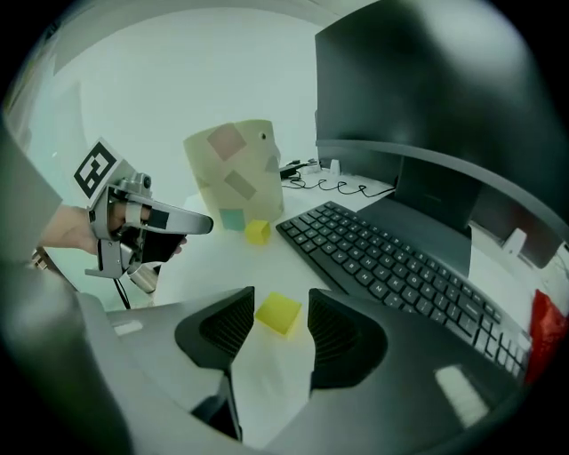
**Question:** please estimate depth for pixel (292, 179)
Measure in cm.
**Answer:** 48.5 centimeters

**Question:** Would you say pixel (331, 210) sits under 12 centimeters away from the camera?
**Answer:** nope

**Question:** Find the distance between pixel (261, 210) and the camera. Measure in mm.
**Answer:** 239 millimeters

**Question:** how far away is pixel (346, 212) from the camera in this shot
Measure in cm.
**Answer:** 22.1 centimeters

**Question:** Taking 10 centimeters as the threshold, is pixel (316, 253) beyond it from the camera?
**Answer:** yep

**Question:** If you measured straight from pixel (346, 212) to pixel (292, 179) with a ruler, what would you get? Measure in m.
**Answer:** 0.313 meters

